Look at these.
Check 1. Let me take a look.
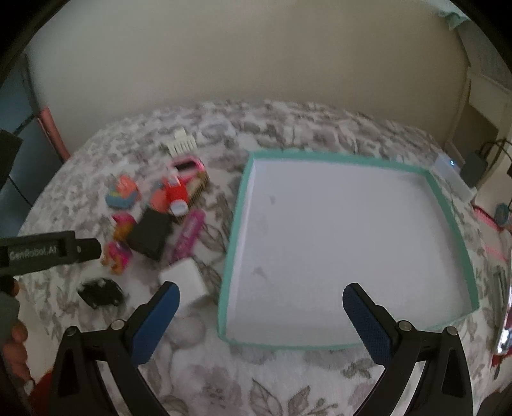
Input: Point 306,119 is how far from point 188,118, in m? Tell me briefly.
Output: The 3D distance between point 188,118 and point 306,119 comes to 0.300 m.
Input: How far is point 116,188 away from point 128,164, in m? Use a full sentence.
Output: Taking depth into account, point 116,188 and point 128,164 are 0.103 m apart.
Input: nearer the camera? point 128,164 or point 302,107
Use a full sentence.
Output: The nearer to the camera, of point 128,164 and point 302,107, is point 128,164.
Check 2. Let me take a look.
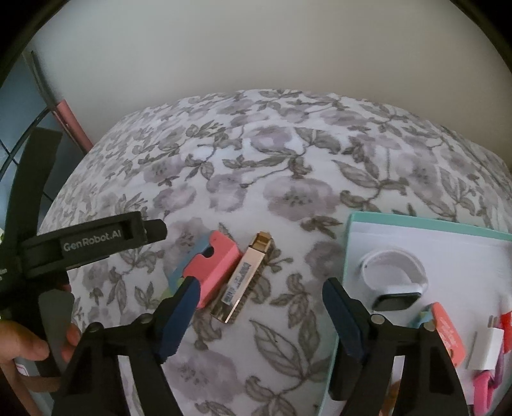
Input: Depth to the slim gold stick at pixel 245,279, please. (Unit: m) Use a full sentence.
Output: By my estimate, the slim gold stick at pixel 245,279 is 0.149 m from the camera.
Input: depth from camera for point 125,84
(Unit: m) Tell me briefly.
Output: The camera is separated from point 125,84 by 0.473 m.
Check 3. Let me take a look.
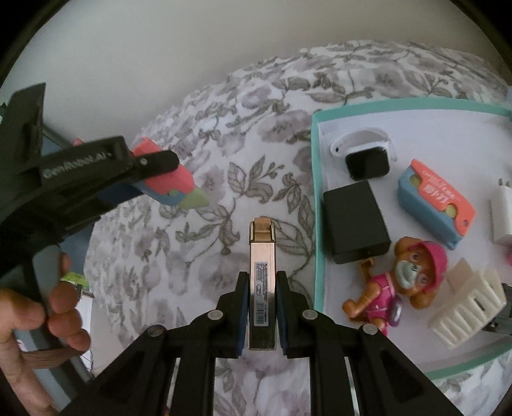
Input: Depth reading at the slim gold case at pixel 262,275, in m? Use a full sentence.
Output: In camera coordinates, the slim gold case at pixel 262,275 has a depth of 0.112 m.
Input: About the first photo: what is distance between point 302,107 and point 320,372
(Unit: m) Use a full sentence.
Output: Measured in 3D, the distance from point 302,107 to point 320,372 is 0.505 m.
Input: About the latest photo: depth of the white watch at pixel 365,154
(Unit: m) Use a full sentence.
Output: In camera coordinates, the white watch at pixel 365,154 has a depth of 0.128 m.
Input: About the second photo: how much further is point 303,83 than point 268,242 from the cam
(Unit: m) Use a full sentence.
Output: Point 303,83 is farther from the camera than point 268,242 by 0.180 m.
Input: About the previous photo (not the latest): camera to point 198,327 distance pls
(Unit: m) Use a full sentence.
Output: The distance between the camera and point 198,327 comes out to 0.152 m.
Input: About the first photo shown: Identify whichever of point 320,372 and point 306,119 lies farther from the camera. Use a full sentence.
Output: Measured from the camera, the farther of point 320,372 and point 306,119 is point 306,119.
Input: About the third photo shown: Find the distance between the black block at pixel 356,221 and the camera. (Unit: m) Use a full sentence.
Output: The range from the camera to the black block at pixel 356,221 is 0.120 m.
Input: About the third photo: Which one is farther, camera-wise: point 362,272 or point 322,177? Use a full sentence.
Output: Looking at point 362,272 and point 322,177, the one further back is point 322,177.
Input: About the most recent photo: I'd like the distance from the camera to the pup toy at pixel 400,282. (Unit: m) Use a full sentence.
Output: Along the camera's viewing axis, the pup toy at pixel 400,282 is 0.091 m out.
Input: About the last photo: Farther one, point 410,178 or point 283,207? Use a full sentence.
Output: When point 410,178 and point 283,207 are compared by camera distance, the farther is point 283,207.
